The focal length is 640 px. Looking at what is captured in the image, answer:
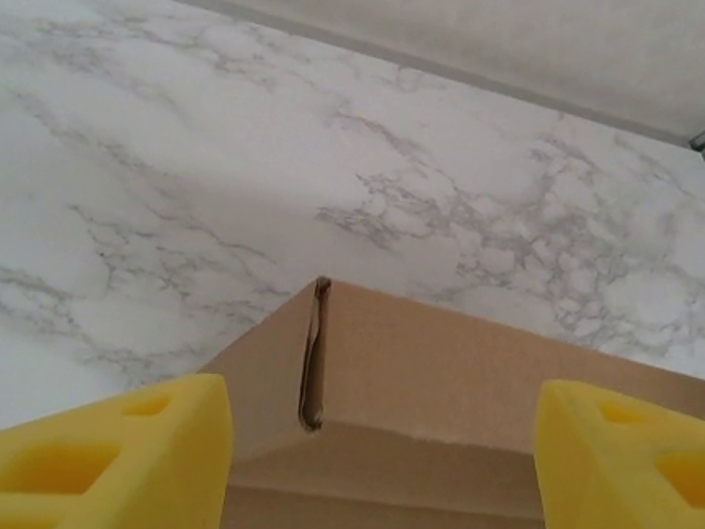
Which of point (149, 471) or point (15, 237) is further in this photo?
point (15, 237)

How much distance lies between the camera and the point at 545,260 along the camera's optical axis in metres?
0.535

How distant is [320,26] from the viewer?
0.532m

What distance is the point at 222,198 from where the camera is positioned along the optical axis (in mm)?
409

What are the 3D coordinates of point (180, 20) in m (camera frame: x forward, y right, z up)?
(0.455, -0.125, 0.177)

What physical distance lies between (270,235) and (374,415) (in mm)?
225

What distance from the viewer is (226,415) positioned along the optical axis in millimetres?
96

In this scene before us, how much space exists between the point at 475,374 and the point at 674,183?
58.6cm

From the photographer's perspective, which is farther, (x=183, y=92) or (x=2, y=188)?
(x=183, y=92)

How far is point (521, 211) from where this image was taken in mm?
548

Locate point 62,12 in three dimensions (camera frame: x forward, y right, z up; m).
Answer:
(0.410, -0.189, 0.164)

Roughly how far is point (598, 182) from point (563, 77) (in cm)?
12.2

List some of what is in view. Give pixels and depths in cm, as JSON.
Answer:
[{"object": "paper box", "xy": [431, 379], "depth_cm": 22.4}]

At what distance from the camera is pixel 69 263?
13.63 inches

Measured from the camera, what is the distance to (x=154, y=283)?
363 millimetres

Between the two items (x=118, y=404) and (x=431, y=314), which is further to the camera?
(x=431, y=314)

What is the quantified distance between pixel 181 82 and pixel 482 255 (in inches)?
10.14

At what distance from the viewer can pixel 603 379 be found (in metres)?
0.264
